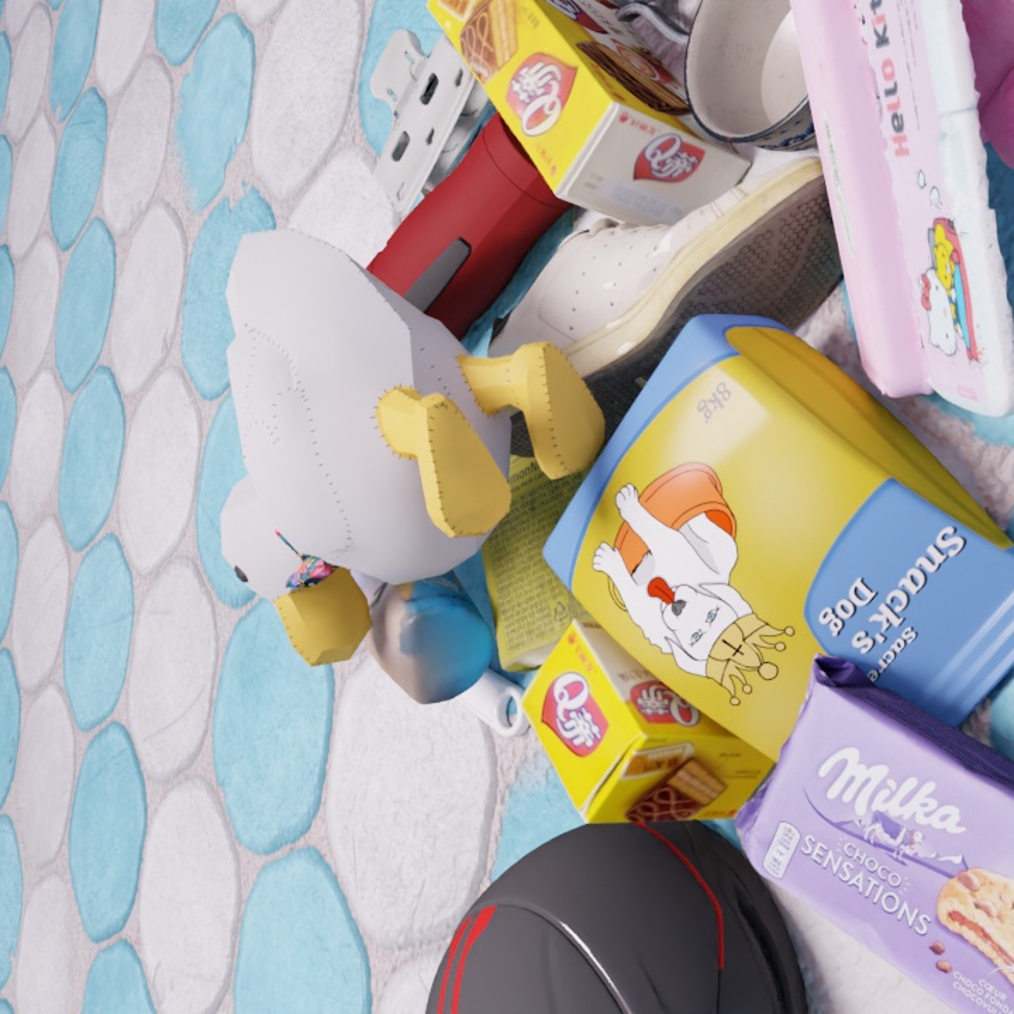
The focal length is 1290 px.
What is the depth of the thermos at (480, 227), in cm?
87.6
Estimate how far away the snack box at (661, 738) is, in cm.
66.1
